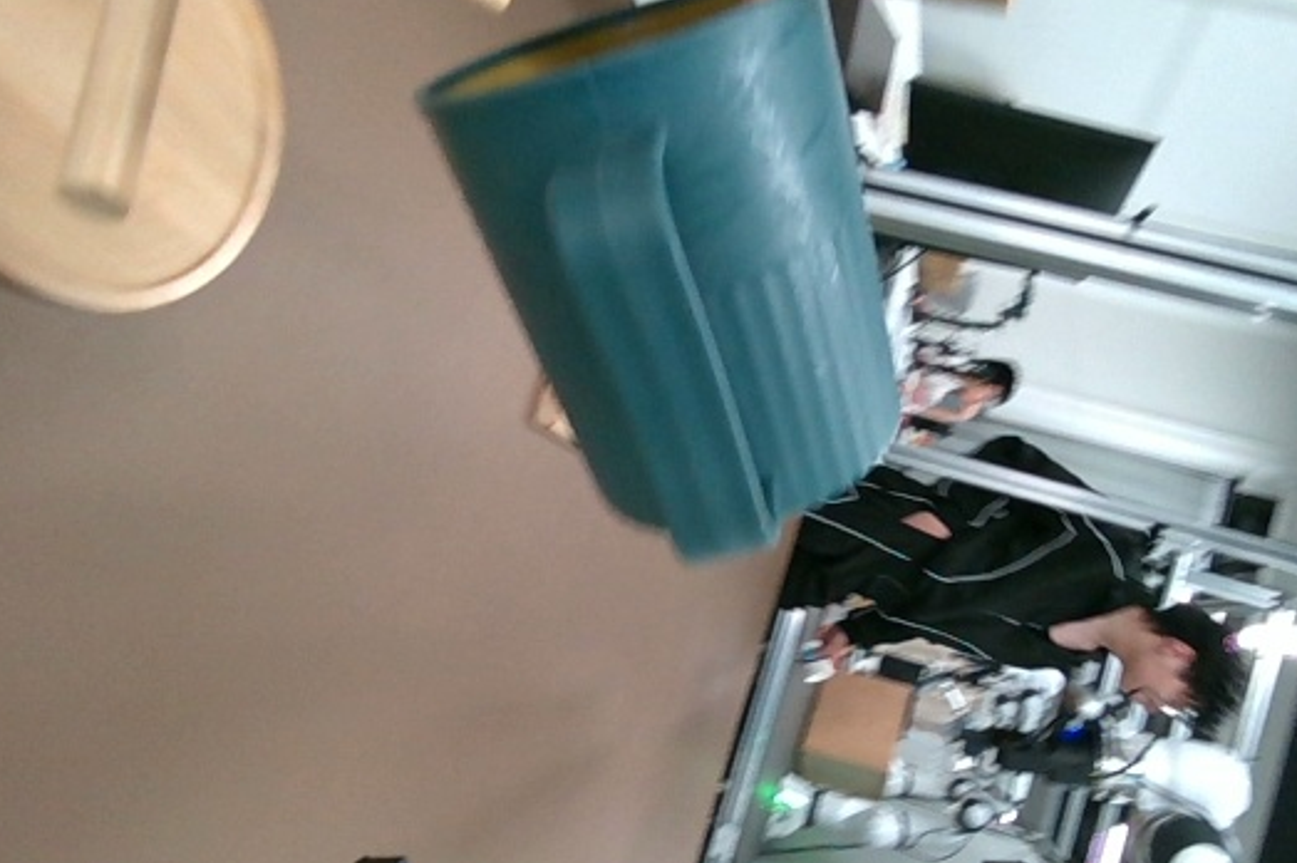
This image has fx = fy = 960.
between the cup and the handle near (650, 410) which is further from camera
Format: JSON -> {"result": "handle"}
How wide is the cup where the fingers would close on it? Answer in cm. Format: JSON -> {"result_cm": 6.8}
